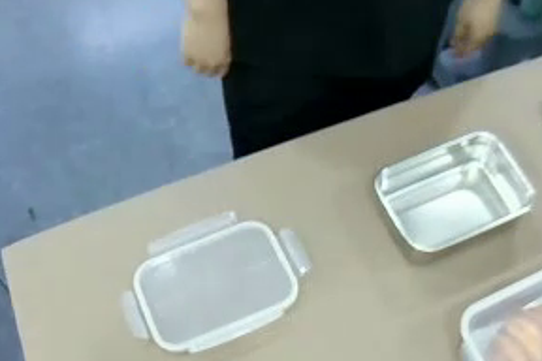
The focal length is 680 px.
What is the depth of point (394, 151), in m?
0.891
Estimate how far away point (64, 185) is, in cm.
202.9
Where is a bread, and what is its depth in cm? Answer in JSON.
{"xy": [527, 341], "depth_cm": 71.2}
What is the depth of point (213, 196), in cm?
89.4
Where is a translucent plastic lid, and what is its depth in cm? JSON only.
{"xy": [219, 279], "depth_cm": 83.7}
